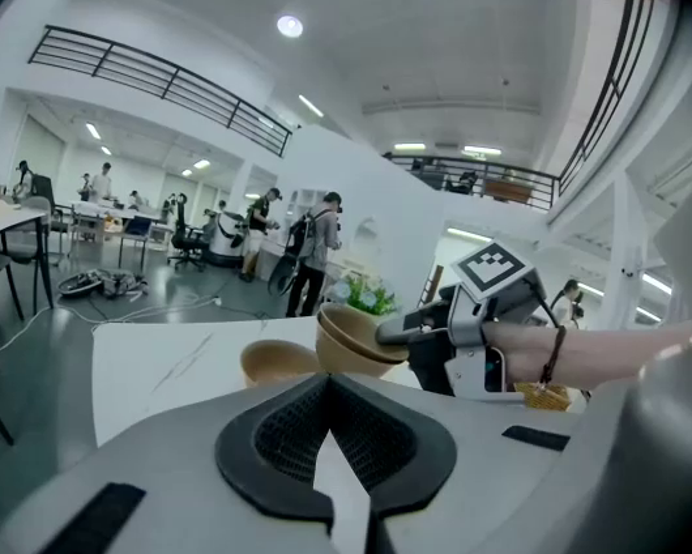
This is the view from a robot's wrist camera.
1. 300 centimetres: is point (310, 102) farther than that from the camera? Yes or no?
Yes
